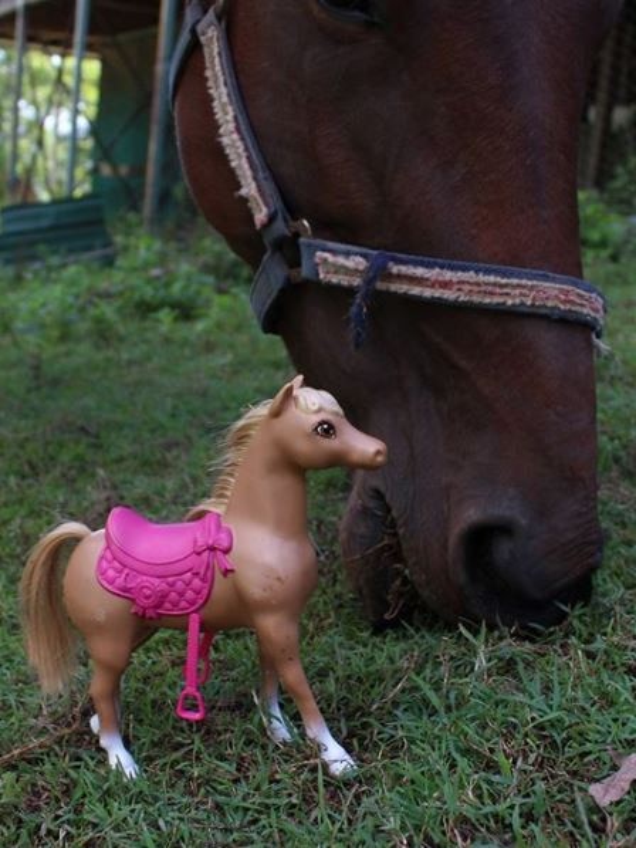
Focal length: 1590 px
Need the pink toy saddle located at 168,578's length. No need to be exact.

Probably 4 inches.

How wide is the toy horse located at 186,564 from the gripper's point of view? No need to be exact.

Somewhere near 7 inches.

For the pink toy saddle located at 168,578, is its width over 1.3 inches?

Yes

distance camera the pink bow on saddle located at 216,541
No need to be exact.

About 30 inches.

